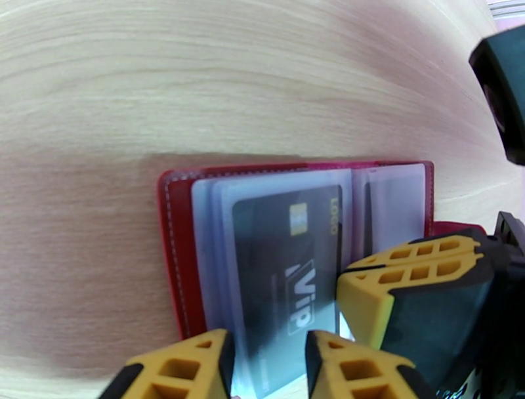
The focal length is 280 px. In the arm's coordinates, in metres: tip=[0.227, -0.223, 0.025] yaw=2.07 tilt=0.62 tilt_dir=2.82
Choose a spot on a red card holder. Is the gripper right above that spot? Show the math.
Red card holder: at (174, 189)
Going straight down, the gripper lands at: (262, 332)
Gap right in the picture ≈ -0.029 m
Gap up in the picture ≈ 0.053 m
Picture right, in the arm's axes = (cos(yaw), sin(yaw)) = (cos(2.07), sin(2.07)) = (-0.479, 0.878)
Picture up, in the arm's axes = (-sin(yaw), cos(yaw)) = (-0.878, -0.479)
Move = gap right × picture right + gap up × picture up = -0.029 × (-0.479, 0.878) + 0.053 × (-0.878, -0.479) = (-0.033, -0.051) m
New position = tip + move = (0.227, -0.223) + (-0.033, -0.051) = (0.194, -0.274) m
Distance to move = √((-0.033)² + (-0.051)²) = 0.061 m
Lined up (within 0.02 m)? 0.061 ≥ 0.02, so no
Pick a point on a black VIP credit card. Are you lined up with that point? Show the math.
Black VIP credit card: at (289, 231)
Going straight down, the gripper lands at: (262, 332)
Gap right in the picture ≈ 0.011 m
Gap up in the picture ≈ 0.039 m
Picture right, in the arm's axes = (cos(yaw), sin(yaw)) = (cos(2.07), sin(2.07)) = (-0.479, 0.878)
Picture up, in the arm's axes = (-sin(yaw), cos(yaw)) = (-0.878, -0.479)
Move = gap right × picture right + gap up × picture up = 0.011 × (-0.479, 0.878) + 0.039 × (-0.878, -0.479) = (-0.040, -0.009) m
New position = tip + move = (0.227, -0.223) + (-0.040, -0.009) = (0.187, -0.232) m
Distance to move = √((-0.040)² + (-0.009)²) = 0.041 m
Lined up (within 0.02 m)? 0.041 ≥ 0.02, so no
